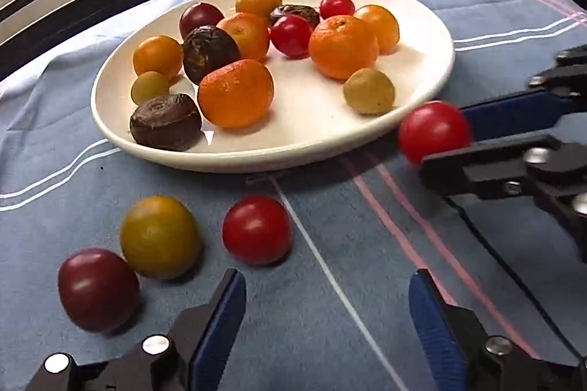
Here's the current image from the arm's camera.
The actual distance between the white plate located at column 310, row 124 and the dark red tomato located at column 256, row 225 is close to 82 mm.
The width across the dark red tomato located at column 256, row 225 works out to 30 mm.
